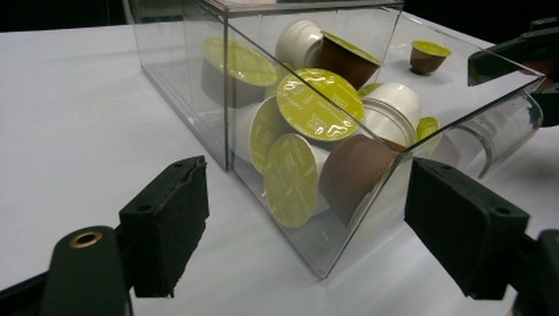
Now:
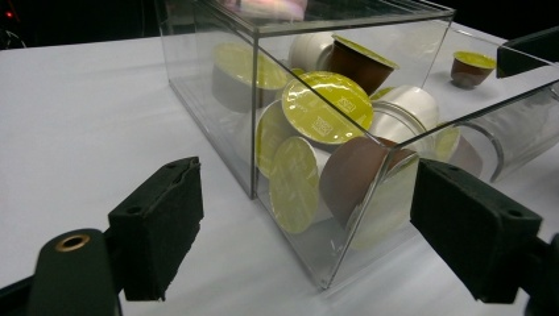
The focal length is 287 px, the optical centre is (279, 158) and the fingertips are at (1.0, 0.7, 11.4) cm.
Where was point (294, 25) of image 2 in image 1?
[263, 6]
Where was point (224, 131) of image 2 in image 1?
[207, 119]
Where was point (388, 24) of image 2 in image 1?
[345, 9]
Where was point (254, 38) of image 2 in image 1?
[225, 18]
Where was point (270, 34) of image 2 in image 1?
[240, 14]
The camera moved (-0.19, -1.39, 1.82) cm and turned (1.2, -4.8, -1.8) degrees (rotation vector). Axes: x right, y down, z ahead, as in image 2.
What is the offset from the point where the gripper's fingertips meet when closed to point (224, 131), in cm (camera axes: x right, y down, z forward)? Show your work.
Same point in image 1: (207, 119)
Lens distortion: small
Corrected for the turn = (207, 119) rotated by (-1.2, 4.8, 1.8) degrees = (233, 124)
Parallax in x = 233 - 224 = 9 px, too small to triangulate
Depth by eye ≈ 19.9 cm
Right of the camera = (x - centre x) × depth / focal length = (224 - 279) × 19.9 / 287 = -3.8 cm
Down from the camera = (y - centre y) × depth / focal length = (131 - 158) × 19.9 / 287 = -1.9 cm
From the fingertips = (right, down, depth) - fingertips = (-3.8, -1.9, 19.9) - (1.0, 0.7, 11.4) = (-4.8, -2.6, 8.5) cm
Between the fingers? no
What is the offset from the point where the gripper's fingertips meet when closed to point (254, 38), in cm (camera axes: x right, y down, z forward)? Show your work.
Same point in image 1: (225, 18)
Lens distortion: small
Corrected for the turn = (225, 18) rotated by (-1.2, 4.8, 1.8) degrees = (254, 26)
Parallax in y = 26 - 38 = -12 px
Pixels from centre = 26 - 158 = -132 px
Depth = (focal length × move down - pixels from centre × move ahead) / parallax = (287 × (-1.39) - (-132) × 1.82) / (-12) = (-398.93 - (-240.24)) / (-12) = -158.69 / (-12) = 13.2 cm
Right of the camera = (x - centre x) × depth / focal length = (254 - 279) × 13.2 / 287 = -1.1 cm
Down from the camera = (y - centre y) × depth / focal length = (38 - 158) × 13.2 / 287 = -5.5 cm
From the fingertips = (right, down, depth) - fingertips = (-1.1, -5.5, 13.2) - (1.0, 0.7, 11.4) = (-2.1, -6.2, 1.8) cm
Between the fingers? no
